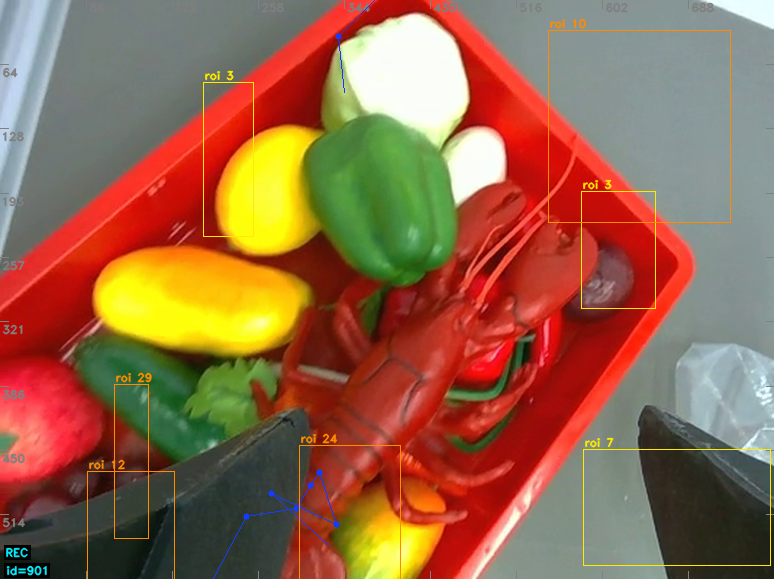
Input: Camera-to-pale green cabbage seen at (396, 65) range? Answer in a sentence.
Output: The pale green cabbage seen at (396, 65) appears at a camera distance of 12.8 in.
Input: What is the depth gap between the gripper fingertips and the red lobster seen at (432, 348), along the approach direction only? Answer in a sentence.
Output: For the fingertips to be even with the red lobster seen at (432, 348), the arm must advance 4.6 in.
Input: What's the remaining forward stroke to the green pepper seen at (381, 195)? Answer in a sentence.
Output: The axial distance from the jaws to the green pepper seen at (381, 195) is 6.4 in.
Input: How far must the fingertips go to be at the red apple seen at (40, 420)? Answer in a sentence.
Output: The gap from the gripper tips to the red apple seen at (40, 420) is around 10.1 in.
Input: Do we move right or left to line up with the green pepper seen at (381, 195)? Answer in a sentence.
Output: In this image, the green pepper seen at (381, 195) sits on the gripper's left.
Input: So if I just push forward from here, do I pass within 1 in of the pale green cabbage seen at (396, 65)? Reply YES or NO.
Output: NO.
